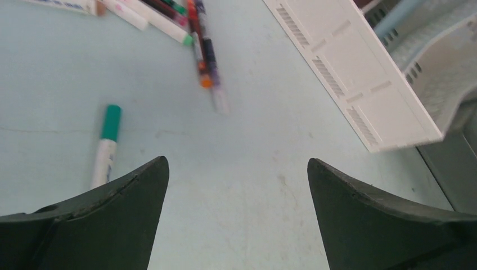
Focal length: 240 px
Would a person facing the camera see the green cap @ (113,109) to the left of the purple pen @ (219,95)?
no

If the camera were level and pointing due south, would the green cap @ (113,109) be toward the east or west?
east

